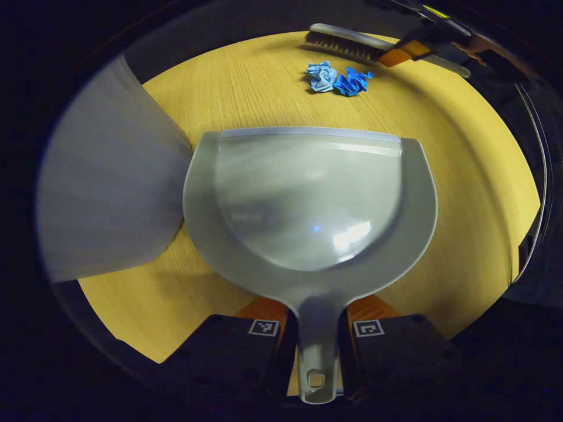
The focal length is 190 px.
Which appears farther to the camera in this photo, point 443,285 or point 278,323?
point 443,285

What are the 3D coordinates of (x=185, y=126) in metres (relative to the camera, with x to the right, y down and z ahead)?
(-0.143, -0.132, 0.216)

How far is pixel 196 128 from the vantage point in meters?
0.21

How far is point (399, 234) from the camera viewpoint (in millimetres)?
134

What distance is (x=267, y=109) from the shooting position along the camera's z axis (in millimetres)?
199

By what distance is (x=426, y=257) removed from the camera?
0.15m

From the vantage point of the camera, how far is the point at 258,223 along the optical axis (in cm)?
16.4

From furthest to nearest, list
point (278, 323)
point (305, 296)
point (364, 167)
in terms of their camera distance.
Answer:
point (364, 167), point (305, 296), point (278, 323)

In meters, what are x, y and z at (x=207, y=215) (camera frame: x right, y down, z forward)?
(-0.064, 0.004, 0.153)

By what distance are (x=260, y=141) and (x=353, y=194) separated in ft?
0.34

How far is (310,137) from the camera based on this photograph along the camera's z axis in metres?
0.16

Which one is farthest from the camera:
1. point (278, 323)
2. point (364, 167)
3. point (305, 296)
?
point (364, 167)

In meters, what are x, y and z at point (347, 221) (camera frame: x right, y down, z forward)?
(0.056, 0.011, 0.154)

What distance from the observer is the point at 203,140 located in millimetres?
160

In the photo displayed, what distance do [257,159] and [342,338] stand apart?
17.0 cm

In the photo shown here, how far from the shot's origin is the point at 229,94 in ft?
0.70

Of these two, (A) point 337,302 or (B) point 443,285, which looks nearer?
(A) point 337,302

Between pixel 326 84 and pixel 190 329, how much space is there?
1.270ft

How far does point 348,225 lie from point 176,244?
184mm

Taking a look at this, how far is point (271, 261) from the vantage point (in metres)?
0.16

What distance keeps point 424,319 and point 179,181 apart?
206 mm

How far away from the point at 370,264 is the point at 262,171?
0.13m

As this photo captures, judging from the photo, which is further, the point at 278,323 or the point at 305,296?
the point at 305,296
